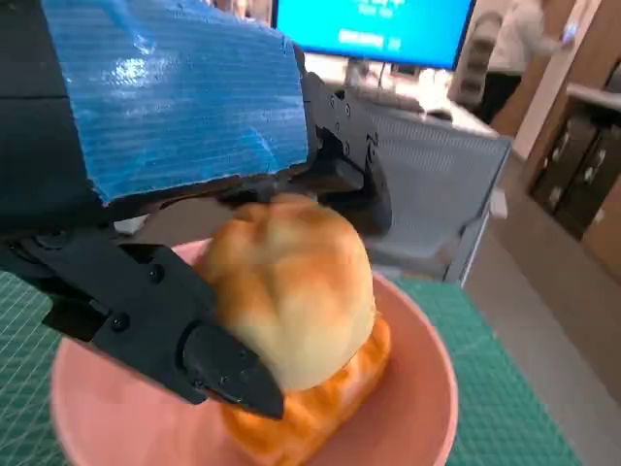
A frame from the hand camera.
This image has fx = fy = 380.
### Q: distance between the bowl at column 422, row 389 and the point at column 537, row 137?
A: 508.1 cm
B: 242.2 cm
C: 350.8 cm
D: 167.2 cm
C

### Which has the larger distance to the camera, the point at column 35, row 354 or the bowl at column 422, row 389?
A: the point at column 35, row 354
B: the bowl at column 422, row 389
A

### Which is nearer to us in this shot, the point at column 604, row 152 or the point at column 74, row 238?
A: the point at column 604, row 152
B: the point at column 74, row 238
B

